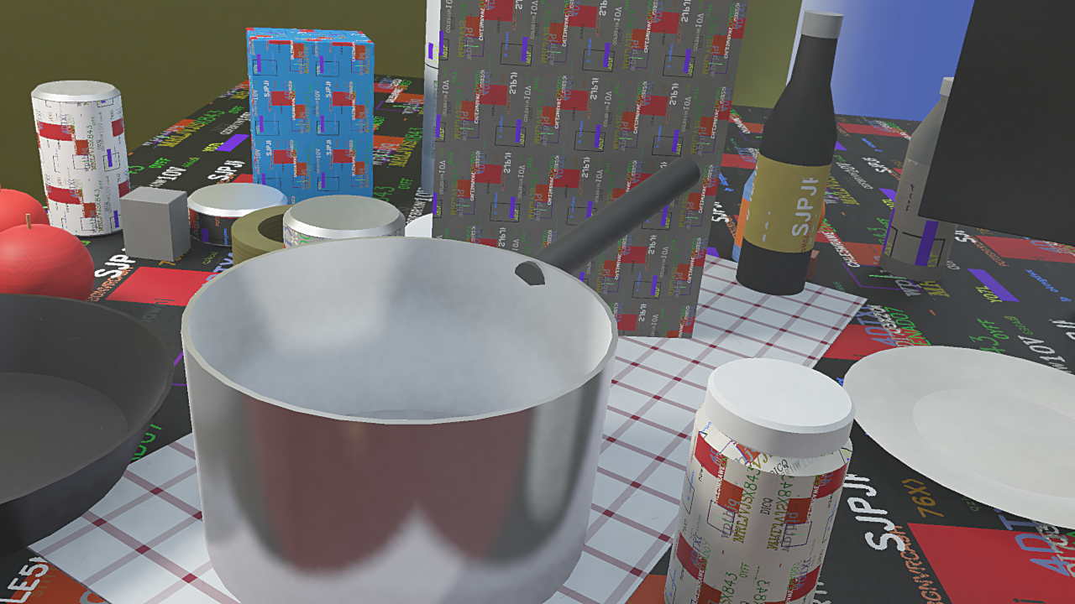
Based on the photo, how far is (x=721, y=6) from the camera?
59.7 centimetres

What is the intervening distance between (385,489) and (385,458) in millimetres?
15

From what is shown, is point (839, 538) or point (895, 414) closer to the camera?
point (839, 538)

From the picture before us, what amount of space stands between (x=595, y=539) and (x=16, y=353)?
37.4 cm

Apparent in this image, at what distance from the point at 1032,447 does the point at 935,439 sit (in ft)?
0.21

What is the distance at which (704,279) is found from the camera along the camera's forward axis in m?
0.81

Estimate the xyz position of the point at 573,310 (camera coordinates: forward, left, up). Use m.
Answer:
(0.490, -0.019, -0.005)

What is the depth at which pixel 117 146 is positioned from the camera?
76.9cm

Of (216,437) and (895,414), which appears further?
(895,414)

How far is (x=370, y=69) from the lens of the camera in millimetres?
855

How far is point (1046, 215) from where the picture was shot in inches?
29.06

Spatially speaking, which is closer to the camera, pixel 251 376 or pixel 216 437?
pixel 216 437

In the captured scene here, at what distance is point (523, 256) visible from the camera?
1.676ft

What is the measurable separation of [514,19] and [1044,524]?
436mm

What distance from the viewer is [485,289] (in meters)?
0.53

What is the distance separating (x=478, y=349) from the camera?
1.782ft

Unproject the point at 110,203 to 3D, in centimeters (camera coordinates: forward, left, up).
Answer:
(77.7, 36.1, 8.3)

